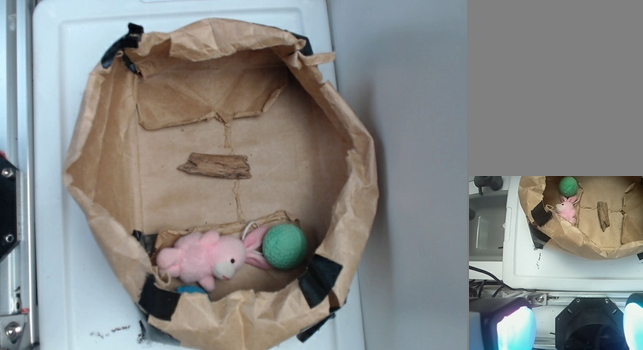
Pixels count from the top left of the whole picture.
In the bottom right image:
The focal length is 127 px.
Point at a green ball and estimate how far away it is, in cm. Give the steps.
Position in the image: (568, 185)
Endpoints: (566, 176), (570, 196)
Size in the image = sqrt((570 - 566)**2 + (196 - 176)**2) = 20 px
Actual size ~ 3.9 cm
Distance from the camera = focal length * actual size / size in the image = 127 * 3.9 / 20 = 24.8 cm
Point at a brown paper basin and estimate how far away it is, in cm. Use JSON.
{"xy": [584, 245], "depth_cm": 15.5}
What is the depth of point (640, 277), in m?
0.27
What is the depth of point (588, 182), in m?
0.29
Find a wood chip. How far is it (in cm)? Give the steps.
Position in the image: (603, 215)
Endpoints: (601, 201), (605, 229)
Size in the image = sqrt((605 - 601)**2 + (229 - 201)**2) = 28 px
Actual size ~ 6.2 cm
Distance from the camera = focal length * actual size / size in the image = 127 * 6.2 / 28 = 28.1 cm
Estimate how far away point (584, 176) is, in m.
0.28
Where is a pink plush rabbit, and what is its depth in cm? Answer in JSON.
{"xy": [567, 210], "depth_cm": 25.0}
